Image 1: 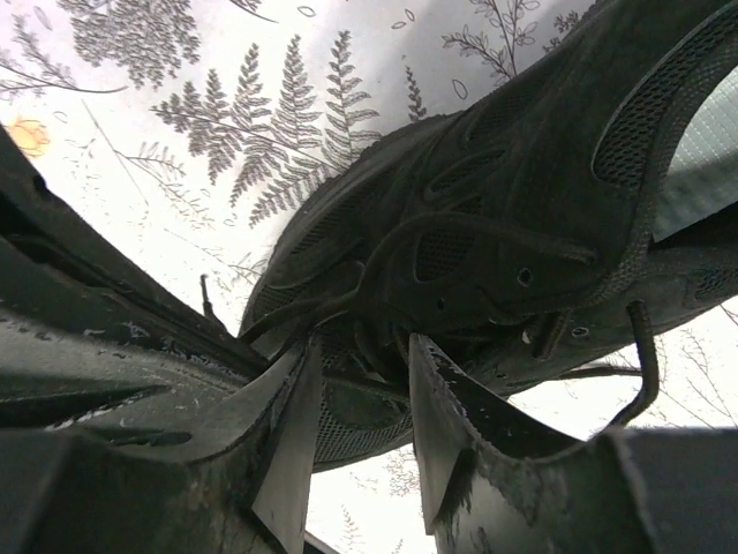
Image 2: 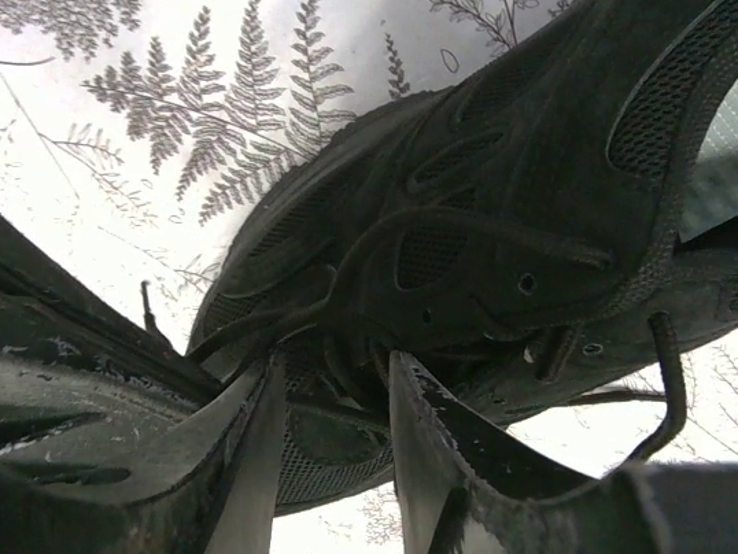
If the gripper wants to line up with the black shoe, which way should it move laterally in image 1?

right

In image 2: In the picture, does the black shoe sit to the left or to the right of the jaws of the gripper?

right

